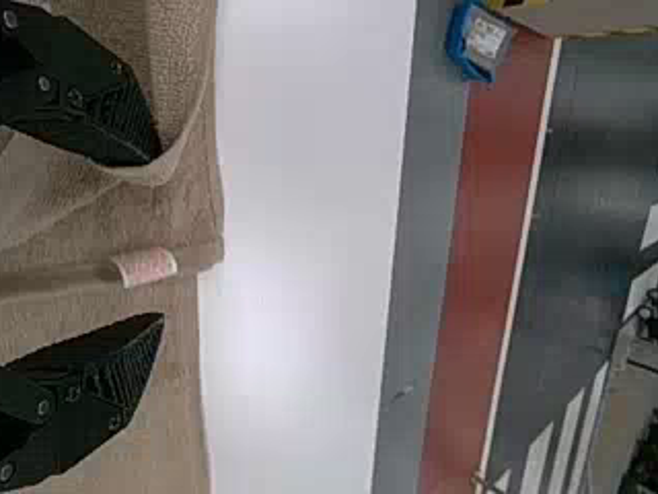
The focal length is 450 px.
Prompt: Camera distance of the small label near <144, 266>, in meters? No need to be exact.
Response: 0.22m

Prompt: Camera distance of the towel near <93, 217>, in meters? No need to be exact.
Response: 0.21m

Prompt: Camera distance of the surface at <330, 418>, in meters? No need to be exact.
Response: 0.40m

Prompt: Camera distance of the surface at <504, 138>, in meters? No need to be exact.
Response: 2.36m

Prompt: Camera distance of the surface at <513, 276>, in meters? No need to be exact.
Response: 2.86m

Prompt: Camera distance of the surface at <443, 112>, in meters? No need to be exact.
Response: 1.90m

